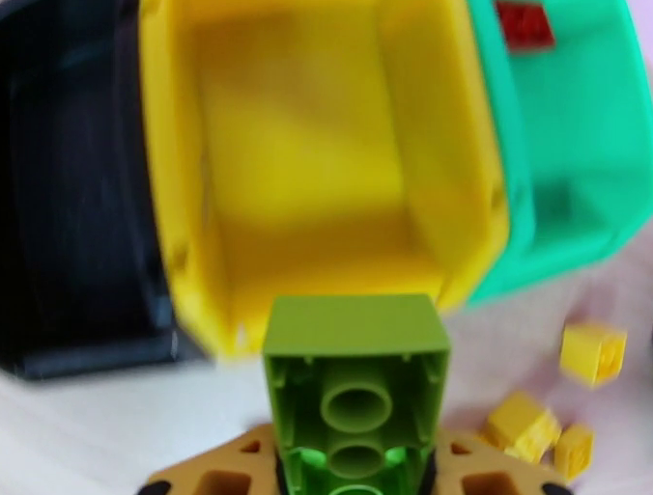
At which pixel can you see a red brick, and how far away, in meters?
[526,24], 0.187 meters

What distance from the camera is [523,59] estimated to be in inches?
8.47

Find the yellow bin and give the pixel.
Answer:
[162,185]

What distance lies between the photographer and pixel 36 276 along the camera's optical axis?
0.600 feet

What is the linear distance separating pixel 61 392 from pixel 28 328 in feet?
0.169

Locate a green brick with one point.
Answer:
(355, 378)

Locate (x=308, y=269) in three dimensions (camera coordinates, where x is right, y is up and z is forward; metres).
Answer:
(-0.009, -0.011, 0.208)

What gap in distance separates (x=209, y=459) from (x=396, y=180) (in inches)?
6.73

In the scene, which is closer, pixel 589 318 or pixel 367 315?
pixel 367 315

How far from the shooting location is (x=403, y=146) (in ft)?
0.658

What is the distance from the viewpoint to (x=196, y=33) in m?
0.181

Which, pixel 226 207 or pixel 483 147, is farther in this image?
pixel 226 207

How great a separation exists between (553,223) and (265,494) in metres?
0.230

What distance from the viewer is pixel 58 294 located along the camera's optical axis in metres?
0.187

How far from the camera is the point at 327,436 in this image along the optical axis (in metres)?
0.077

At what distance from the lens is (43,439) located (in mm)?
194

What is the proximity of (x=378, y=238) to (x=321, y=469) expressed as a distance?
0.468 feet

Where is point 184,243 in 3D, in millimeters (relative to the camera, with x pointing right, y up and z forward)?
(-45, 1, 123)

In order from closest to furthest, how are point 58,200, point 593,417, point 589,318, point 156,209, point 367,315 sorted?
point 367,315, point 156,209, point 58,200, point 589,318, point 593,417

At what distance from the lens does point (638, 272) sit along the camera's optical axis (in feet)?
0.863
